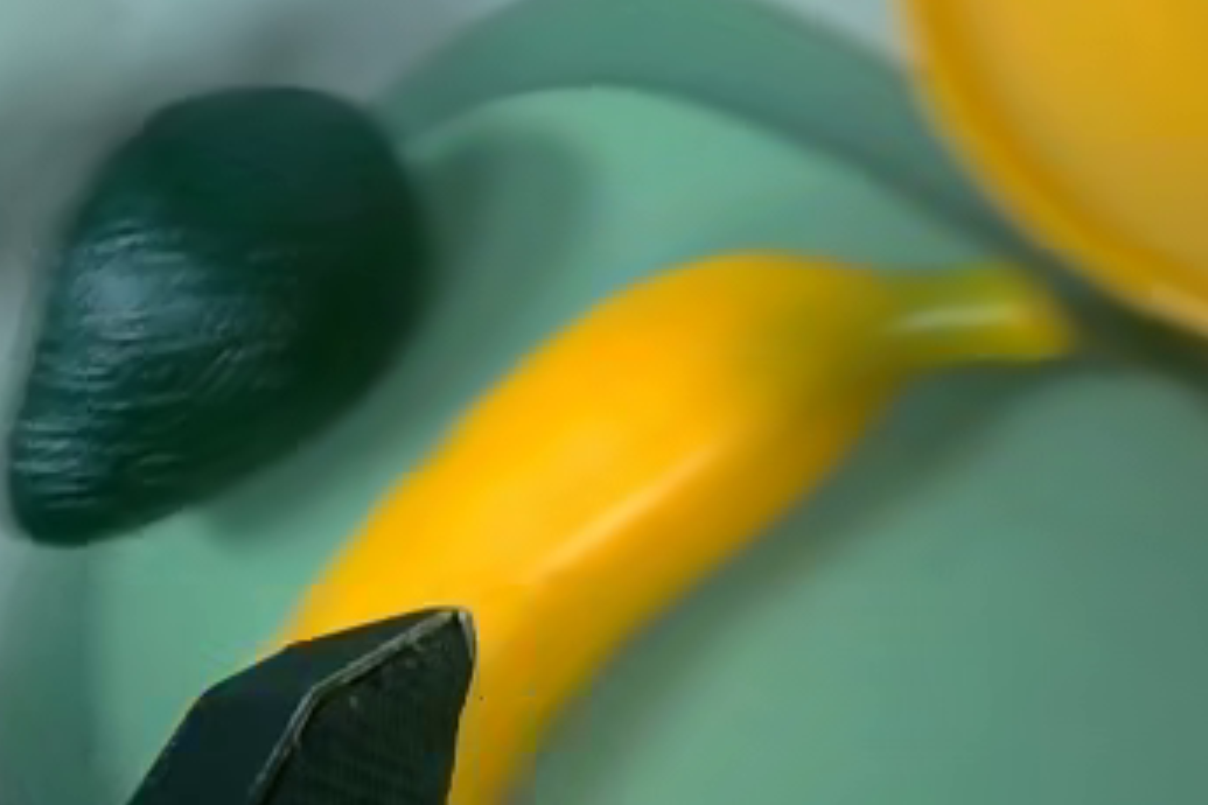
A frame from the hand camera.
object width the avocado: 7 cm
